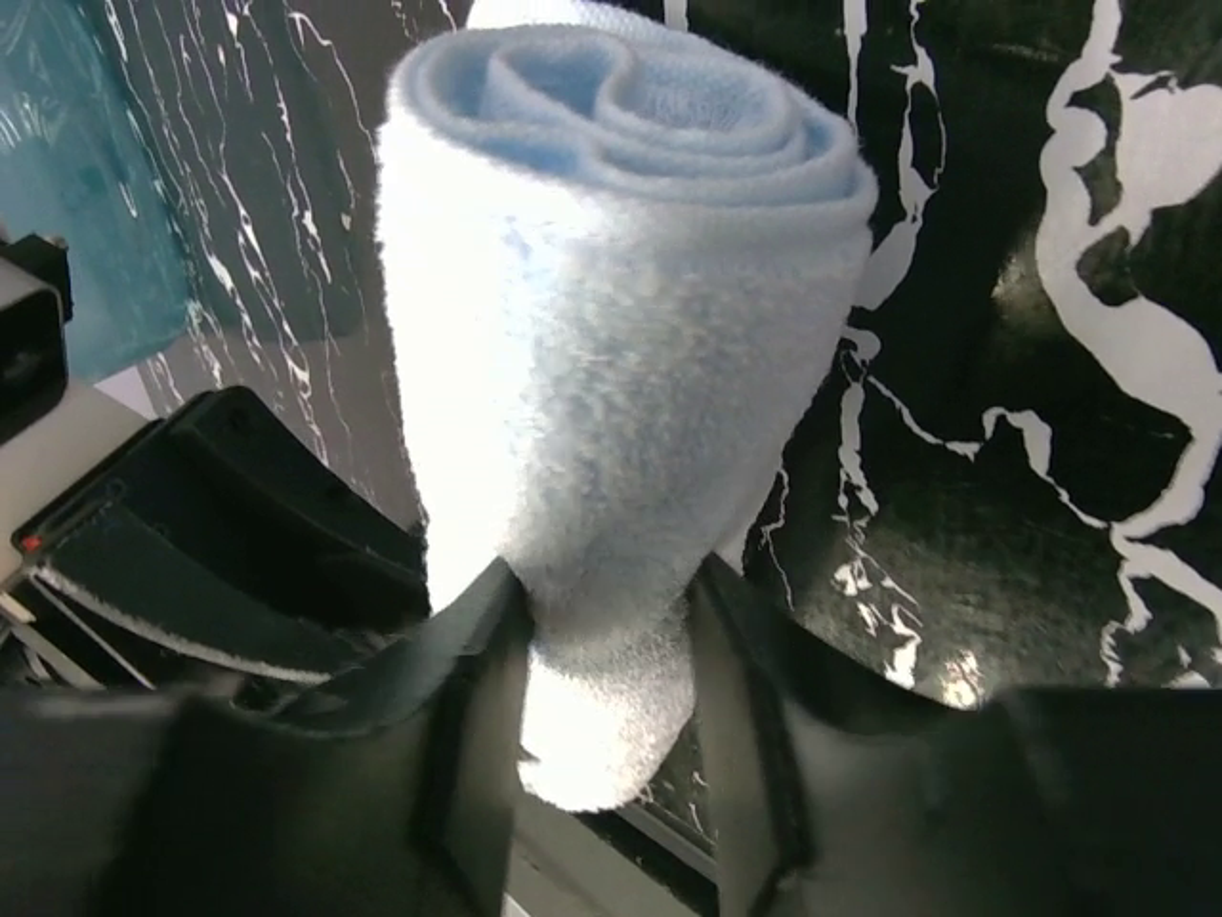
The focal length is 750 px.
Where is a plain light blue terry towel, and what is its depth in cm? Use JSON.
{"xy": [625, 237], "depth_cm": 8.8}
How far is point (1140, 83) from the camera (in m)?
0.09
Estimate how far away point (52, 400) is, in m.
0.18
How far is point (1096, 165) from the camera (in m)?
0.10
